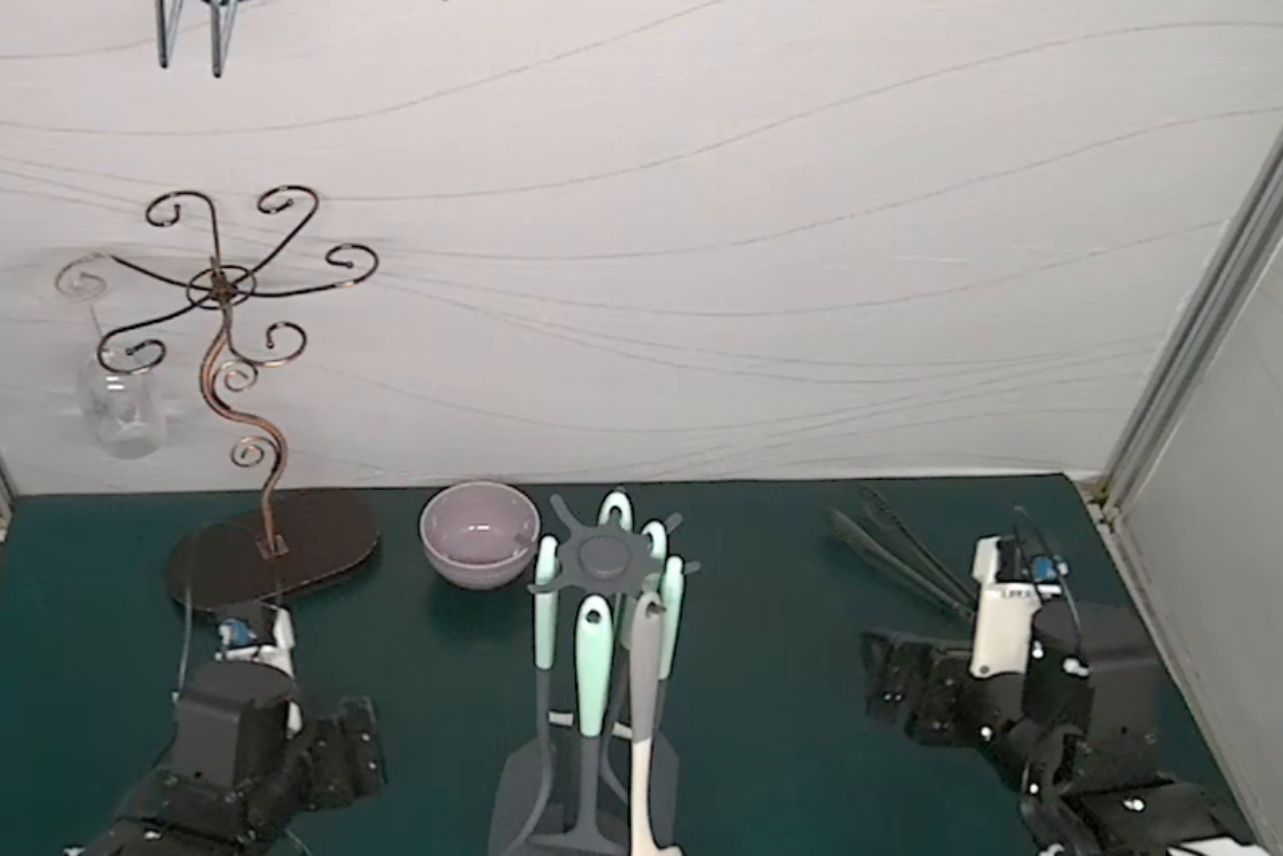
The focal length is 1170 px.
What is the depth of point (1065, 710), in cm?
64.3
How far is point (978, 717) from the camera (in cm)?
74.0
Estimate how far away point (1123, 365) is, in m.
1.155
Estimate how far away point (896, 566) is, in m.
1.182
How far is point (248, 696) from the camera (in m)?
0.671
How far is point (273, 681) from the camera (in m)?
0.696
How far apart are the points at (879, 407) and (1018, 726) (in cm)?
55.2
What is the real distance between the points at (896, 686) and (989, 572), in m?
0.095
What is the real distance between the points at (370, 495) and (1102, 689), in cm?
70.2
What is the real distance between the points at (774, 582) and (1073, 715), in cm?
55.8
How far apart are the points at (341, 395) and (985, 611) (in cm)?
69.3
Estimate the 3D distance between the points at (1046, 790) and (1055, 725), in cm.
3.6
